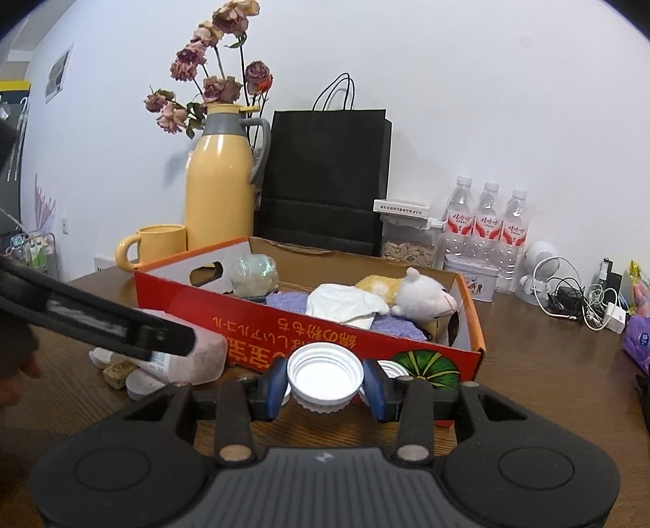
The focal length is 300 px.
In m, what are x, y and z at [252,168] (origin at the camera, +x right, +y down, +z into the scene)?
(-0.134, -0.226, 0.508)

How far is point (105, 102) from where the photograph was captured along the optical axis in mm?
842

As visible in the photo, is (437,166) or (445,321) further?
(437,166)

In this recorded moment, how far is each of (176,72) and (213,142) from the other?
282 mm

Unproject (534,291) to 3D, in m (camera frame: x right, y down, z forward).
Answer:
(0.439, -0.003, 0.526)

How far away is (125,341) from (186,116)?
0.630 m

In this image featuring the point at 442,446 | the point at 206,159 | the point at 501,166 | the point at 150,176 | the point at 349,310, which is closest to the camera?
the point at 442,446

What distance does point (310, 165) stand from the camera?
1.878ft

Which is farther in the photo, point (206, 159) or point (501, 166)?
point (501, 166)

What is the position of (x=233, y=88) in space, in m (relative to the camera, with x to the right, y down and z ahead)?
(-0.187, -0.413, 0.490)

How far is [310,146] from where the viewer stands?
0.562 metres

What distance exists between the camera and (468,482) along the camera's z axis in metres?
0.044

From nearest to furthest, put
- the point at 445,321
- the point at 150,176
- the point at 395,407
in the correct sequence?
the point at 395,407, the point at 445,321, the point at 150,176

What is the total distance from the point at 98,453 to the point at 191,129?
708mm

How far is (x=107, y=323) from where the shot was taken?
0.104 m

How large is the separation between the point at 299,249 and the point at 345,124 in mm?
285

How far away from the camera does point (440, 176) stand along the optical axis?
589 millimetres

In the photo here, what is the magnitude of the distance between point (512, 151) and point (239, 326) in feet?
2.117

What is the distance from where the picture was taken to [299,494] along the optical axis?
4.5 centimetres

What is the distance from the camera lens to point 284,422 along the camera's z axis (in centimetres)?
20.0

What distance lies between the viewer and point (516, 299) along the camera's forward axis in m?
0.541

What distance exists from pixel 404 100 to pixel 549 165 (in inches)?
14.18

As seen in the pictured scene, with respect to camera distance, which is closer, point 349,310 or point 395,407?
point 395,407
